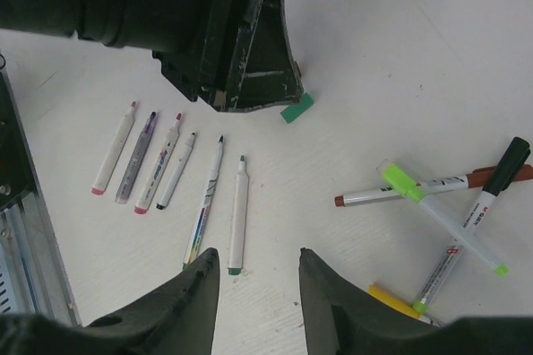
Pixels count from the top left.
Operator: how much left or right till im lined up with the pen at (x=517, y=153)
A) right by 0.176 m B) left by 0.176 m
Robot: A
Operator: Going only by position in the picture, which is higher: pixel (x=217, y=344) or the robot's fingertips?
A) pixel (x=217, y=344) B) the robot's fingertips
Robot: B
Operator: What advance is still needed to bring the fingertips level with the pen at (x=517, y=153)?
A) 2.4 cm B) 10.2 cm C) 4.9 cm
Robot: B
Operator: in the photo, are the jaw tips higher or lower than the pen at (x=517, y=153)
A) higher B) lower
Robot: B
